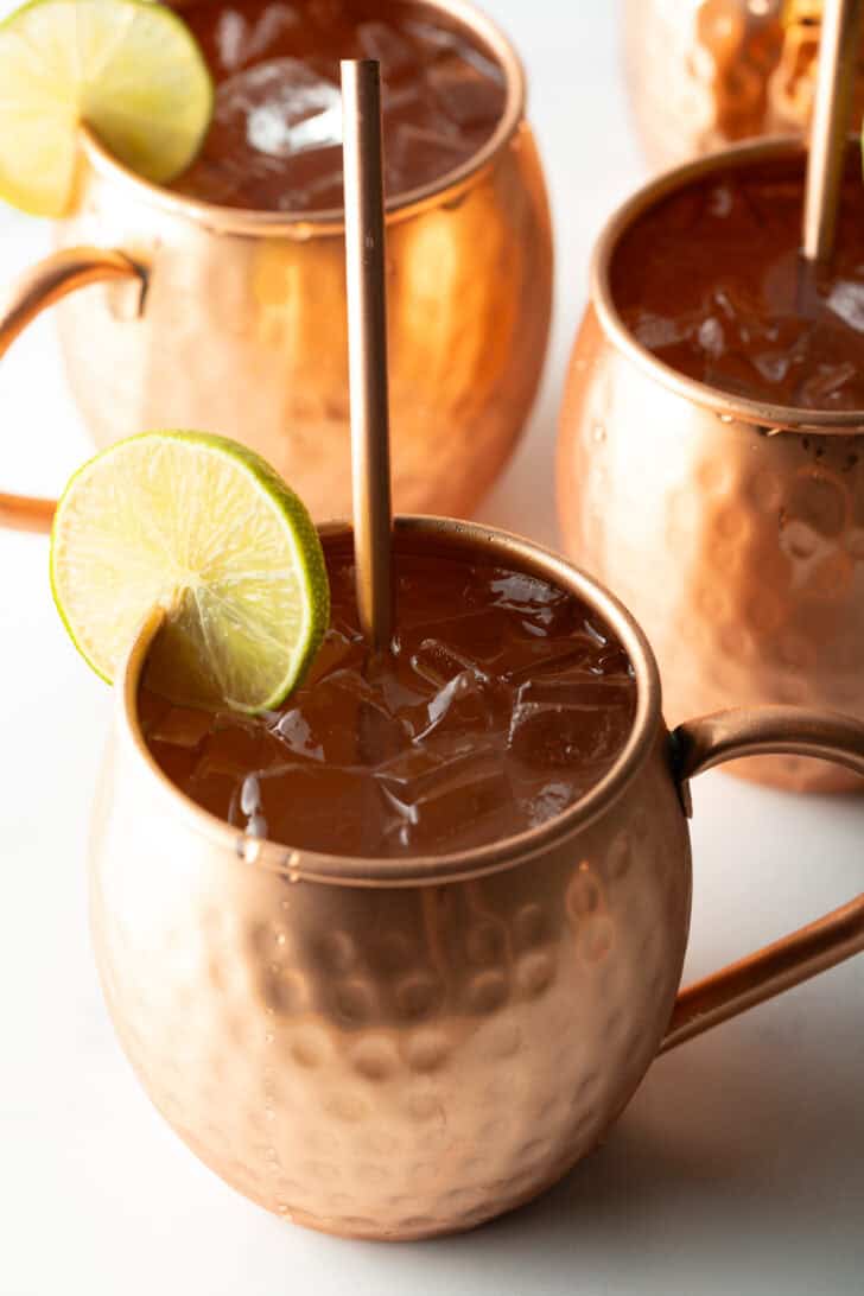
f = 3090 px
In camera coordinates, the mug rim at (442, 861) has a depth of 45.1 centimeters.
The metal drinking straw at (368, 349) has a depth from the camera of 48.6 centimeters.
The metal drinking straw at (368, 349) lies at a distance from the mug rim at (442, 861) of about 8.6 centimeters.
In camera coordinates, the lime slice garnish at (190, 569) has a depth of 50.4 centimeters.
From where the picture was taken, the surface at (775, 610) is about 57.0 centimeters away.
